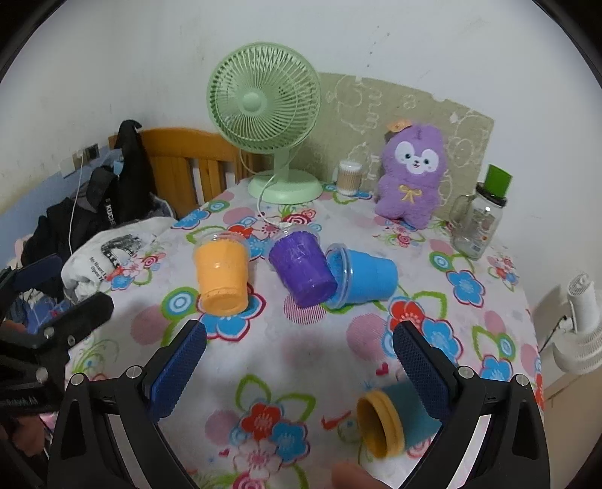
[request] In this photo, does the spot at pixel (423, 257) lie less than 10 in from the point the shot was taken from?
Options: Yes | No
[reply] No
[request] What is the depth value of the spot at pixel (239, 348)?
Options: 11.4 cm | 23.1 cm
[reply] 23.1 cm
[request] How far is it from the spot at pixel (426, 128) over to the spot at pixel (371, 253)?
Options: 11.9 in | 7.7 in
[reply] 11.9 in
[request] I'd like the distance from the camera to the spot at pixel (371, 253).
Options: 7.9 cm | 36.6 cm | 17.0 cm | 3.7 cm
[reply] 36.6 cm
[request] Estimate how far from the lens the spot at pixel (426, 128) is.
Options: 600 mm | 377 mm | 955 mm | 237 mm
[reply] 377 mm
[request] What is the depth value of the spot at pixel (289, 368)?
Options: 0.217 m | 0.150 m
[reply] 0.217 m
